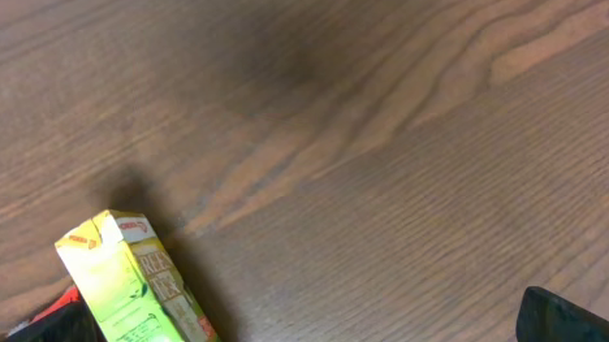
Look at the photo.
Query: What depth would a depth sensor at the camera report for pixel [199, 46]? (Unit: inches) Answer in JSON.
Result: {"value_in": 12.6}
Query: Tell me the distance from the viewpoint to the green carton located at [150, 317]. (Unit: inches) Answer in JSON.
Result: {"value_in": 9.1}
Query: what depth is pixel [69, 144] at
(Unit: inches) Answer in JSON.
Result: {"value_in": 12.2}
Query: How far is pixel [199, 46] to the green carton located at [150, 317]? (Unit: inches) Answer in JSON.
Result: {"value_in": 7.8}
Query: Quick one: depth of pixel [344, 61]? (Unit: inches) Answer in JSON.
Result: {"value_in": 12.3}
